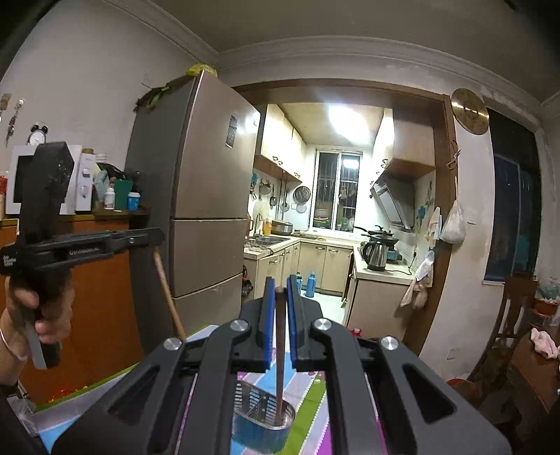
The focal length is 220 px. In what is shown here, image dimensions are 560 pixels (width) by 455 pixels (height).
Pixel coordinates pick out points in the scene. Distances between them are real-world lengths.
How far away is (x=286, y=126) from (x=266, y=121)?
0.636 meters

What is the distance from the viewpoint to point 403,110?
129.5 cm

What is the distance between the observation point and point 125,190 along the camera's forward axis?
769 mm

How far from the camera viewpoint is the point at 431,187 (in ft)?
4.625

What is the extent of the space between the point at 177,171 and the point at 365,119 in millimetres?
2220

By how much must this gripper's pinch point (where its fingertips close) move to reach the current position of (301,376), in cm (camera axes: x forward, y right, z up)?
(38.5, 5.7, -37.8)

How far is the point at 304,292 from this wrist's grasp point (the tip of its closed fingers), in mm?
3113

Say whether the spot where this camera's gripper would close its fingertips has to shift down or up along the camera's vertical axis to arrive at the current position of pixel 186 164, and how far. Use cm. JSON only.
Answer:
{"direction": "up", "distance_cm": 31.8}

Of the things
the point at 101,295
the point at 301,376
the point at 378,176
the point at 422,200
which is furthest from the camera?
the point at 378,176

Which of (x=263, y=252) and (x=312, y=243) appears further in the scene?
(x=312, y=243)

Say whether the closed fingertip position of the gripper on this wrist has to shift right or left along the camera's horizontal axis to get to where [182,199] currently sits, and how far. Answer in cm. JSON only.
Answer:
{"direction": "left", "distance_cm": 41.5}

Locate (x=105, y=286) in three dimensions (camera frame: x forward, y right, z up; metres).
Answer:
(0.703, -0.796, -0.249)

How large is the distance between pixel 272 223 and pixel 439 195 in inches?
93.24

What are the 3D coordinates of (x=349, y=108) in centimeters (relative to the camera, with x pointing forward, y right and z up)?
(195.6, 72.8, 132.6)

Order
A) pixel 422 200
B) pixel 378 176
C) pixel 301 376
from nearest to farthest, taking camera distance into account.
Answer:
pixel 301 376 < pixel 422 200 < pixel 378 176

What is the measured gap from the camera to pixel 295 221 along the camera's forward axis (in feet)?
11.705

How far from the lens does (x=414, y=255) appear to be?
5.650 ft

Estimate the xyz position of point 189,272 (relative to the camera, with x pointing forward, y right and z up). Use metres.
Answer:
(0.924, -0.425, -0.191)

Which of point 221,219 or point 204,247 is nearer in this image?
point 204,247

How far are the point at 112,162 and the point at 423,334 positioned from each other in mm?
2290

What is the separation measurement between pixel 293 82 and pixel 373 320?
190.5 centimetres

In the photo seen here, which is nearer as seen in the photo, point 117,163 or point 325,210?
point 117,163

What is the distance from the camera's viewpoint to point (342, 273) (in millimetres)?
2952

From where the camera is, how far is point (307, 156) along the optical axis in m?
3.471

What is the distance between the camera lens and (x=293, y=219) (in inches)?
140.68

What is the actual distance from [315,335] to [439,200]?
1.582 meters

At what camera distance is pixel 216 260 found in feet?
3.608
